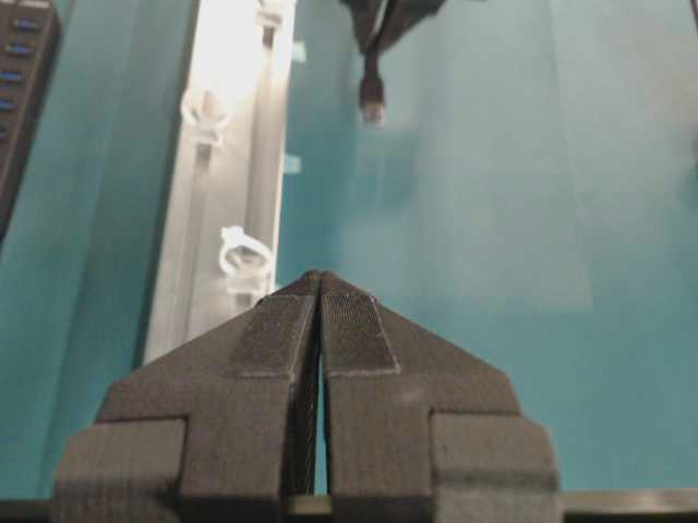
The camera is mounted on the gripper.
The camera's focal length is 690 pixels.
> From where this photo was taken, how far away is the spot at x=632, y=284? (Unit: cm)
About 42.9cm
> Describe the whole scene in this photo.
A dark two-fingered gripper reaches in from the bottom over a teal surface. A pale metal channel with white ring-like clips runs along the left side, and a dark strip with a row of blue ports sits at the upper left edge. Near the top, a dark object with a narrow tip points down towards the gripper.
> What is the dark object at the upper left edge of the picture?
A dark strip with blue ports, like a USB hub
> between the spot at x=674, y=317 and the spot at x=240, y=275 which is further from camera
The spot at x=674, y=317
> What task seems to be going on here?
The robot seems to be working on a cable-handling setup with clips and a row of ports.
